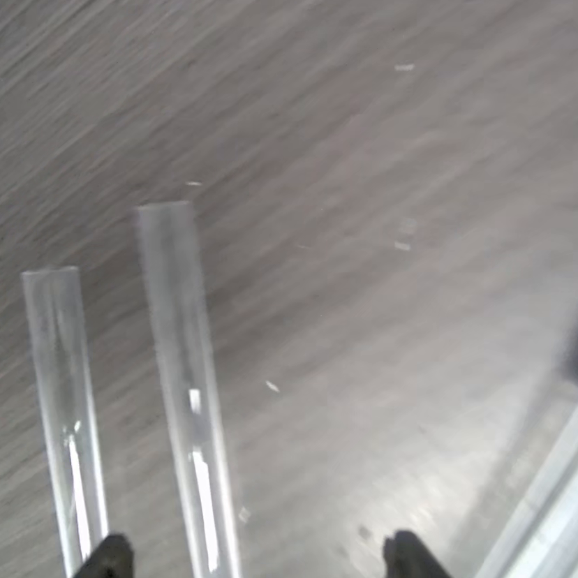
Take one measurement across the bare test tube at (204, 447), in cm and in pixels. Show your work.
Real size ≈ 1.7 cm
Opposite edges: (173, 452), (224, 445)
Size in pixels = sqrt((224 - 173)^2 + (452 - 445)^2) = 51 px
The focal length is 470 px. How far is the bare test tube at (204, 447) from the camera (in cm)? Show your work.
Distance from the camera = focal length * real size / size in pixels = 470 * 1.7 / 51 = 15.7 cm
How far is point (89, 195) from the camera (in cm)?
14.5
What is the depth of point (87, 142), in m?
0.143
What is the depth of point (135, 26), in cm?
13.6
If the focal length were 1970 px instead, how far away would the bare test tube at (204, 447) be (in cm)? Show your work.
Distance from the camera = focal length * real size / size in pixels = 1970 * 1.7 / 51 = 65.7 cm
